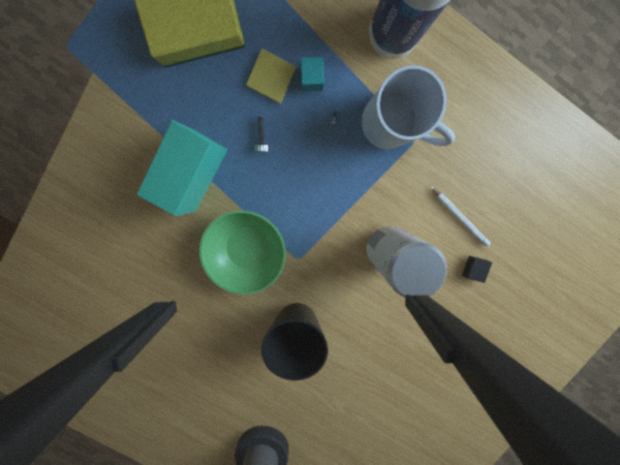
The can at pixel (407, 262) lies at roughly 11.9 in from the camera.
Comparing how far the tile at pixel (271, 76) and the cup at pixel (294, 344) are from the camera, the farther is the cup.
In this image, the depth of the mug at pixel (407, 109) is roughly 15.2 in.
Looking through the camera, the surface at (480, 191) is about 16.2 in away.
